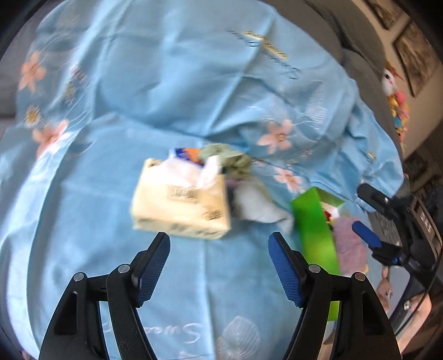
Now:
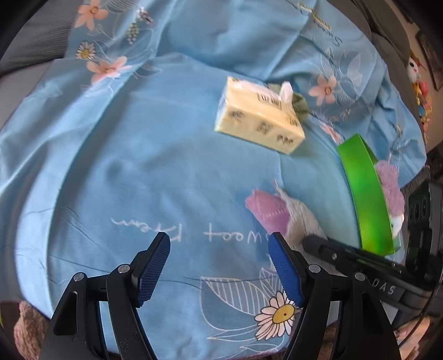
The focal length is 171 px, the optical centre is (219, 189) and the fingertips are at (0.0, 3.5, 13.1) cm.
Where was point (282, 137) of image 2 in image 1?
[202, 232]
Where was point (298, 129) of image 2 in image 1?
[220, 221]
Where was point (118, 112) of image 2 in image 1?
[53, 209]
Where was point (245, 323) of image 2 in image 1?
out of view
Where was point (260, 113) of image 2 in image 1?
[169, 216]
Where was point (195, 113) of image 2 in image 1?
[119, 205]
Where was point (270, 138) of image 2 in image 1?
[189, 233]
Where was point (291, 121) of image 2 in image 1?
[211, 213]
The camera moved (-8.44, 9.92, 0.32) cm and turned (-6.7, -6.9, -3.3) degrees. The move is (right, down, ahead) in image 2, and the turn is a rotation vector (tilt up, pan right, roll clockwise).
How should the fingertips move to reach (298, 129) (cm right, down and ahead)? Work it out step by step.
Match in image 1: (220, 221)
Lens distortion: too large to triangulate
Estimated depth ≈ 20.8 cm
Right of the camera ≈ 10.8 cm
Down from the camera ≈ -8.3 cm
Offset = (right, down, depth) − fingertips = (10.8, -8.3, 20.8) − (0.0, 3.5, 13.1) = (10.8, -11.8, 7.7) cm
Is that point where the fingertips would close? no
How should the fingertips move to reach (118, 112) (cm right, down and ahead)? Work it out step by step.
Match in image 1: (53, 209)
Lens distortion: too large to triangulate
Estimated depth ≈ 18.2 cm
Right of the camera ≈ -13.5 cm
Down from the camera ≈ -10.3 cm
Offset = (right, down, depth) − fingertips = (-13.5, -10.3, 18.2) − (0.0, 3.5, 13.1) = (-13.5, -13.8, 5.1) cm
Is that point where the fingertips would close? no
